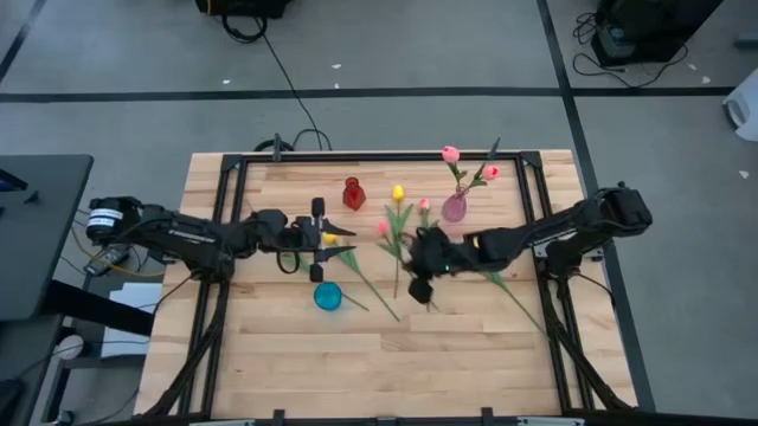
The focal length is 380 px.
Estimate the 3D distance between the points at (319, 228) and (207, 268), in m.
0.291
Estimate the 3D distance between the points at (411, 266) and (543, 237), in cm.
31.2
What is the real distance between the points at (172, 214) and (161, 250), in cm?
13.3
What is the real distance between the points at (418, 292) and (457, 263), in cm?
12.2
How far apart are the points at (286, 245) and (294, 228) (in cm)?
4.0
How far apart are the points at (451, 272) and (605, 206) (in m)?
0.328
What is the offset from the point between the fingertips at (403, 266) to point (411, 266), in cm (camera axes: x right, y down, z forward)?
1.7, -0.6, -4.2
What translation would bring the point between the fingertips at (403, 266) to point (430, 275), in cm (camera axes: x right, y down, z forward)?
5.7, 0.8, -7.9
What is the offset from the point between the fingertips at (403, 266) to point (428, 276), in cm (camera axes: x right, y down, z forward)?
5.1, 0.9, -8.6
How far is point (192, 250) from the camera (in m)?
0.875
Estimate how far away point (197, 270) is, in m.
0.902
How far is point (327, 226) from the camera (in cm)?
83.8
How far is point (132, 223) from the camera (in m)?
0.734
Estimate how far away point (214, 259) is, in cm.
91.7
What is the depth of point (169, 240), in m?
0.819
